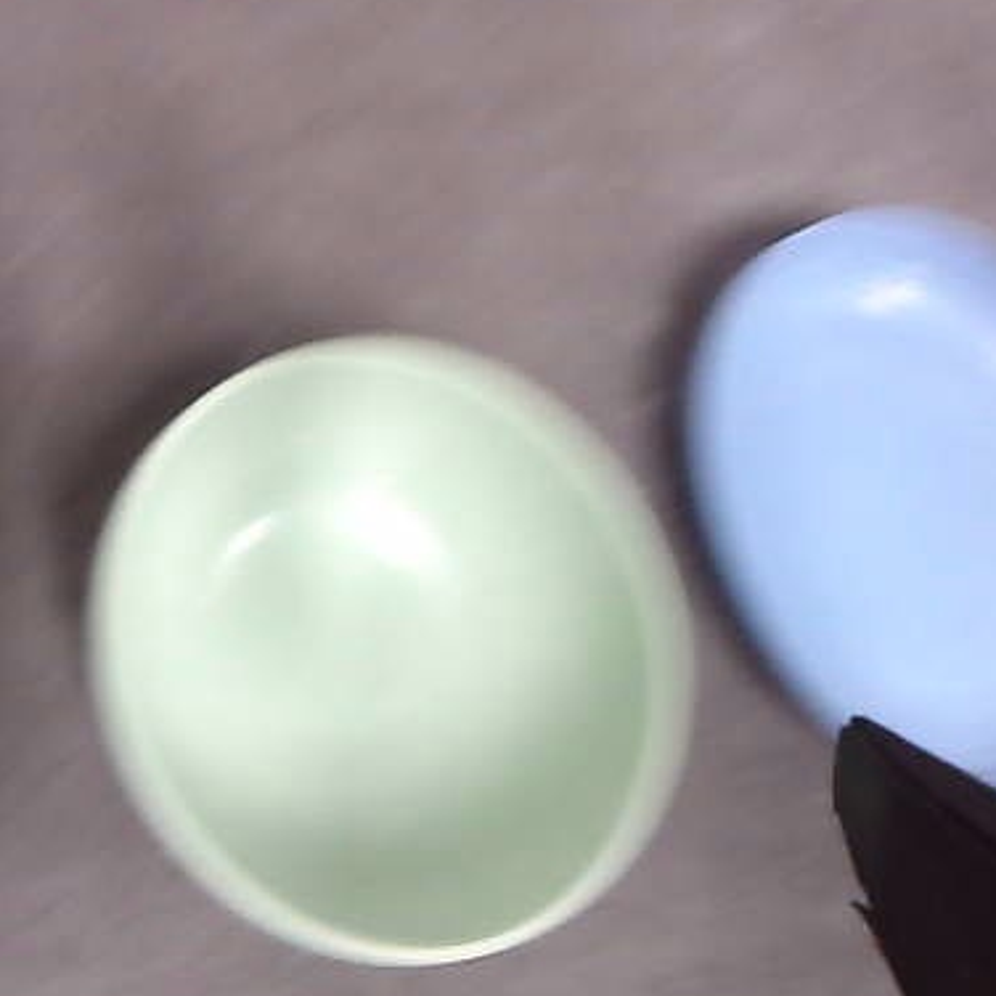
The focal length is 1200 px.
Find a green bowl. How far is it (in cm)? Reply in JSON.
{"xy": [390, 621], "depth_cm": 32.2}
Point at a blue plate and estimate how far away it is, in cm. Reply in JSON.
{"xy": [949, 520], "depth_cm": 40.2}
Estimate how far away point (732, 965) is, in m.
0.332
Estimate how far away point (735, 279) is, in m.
0.387
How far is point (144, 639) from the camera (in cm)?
28.0
